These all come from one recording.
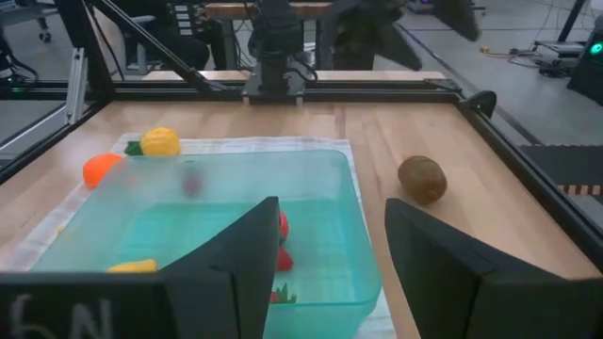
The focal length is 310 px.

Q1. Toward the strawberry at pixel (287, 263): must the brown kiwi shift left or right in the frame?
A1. Left.

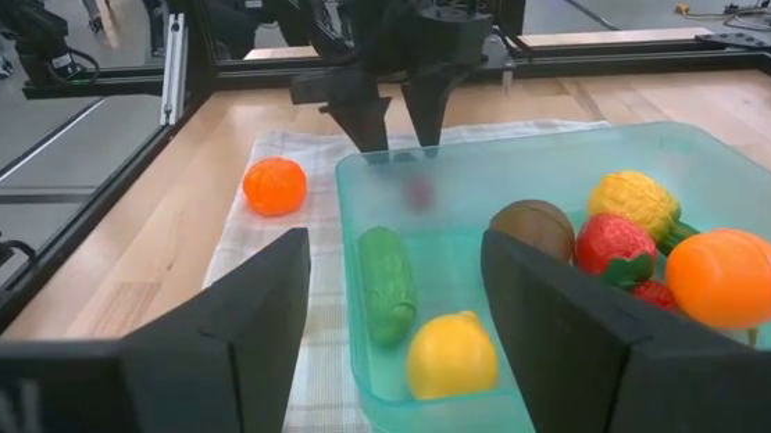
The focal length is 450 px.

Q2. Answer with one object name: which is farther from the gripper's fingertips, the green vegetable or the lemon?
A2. The green vegetable.

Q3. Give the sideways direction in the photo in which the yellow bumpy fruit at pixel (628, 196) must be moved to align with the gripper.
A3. Left.

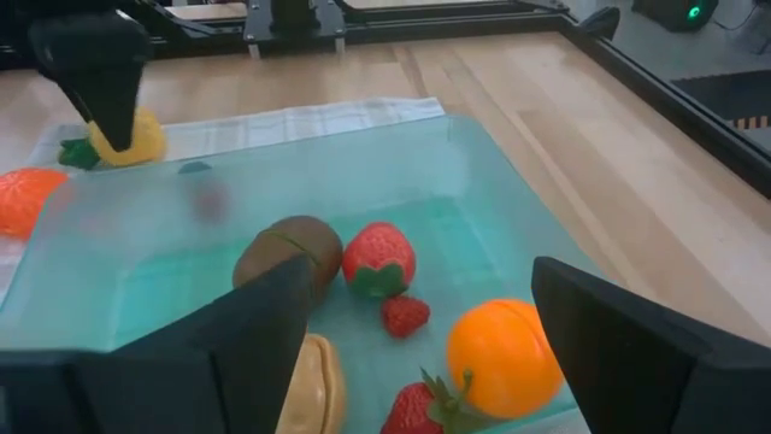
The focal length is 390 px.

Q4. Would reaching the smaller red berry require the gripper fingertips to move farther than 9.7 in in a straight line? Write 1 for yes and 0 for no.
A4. 0

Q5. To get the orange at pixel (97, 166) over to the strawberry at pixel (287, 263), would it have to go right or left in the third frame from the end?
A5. Right.

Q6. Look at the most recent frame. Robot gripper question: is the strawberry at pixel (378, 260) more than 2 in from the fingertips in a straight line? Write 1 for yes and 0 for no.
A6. 1

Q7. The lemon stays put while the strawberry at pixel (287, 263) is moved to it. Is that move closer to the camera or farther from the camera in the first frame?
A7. Farther.

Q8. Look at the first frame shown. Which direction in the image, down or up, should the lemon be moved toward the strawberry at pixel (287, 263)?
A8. Down.

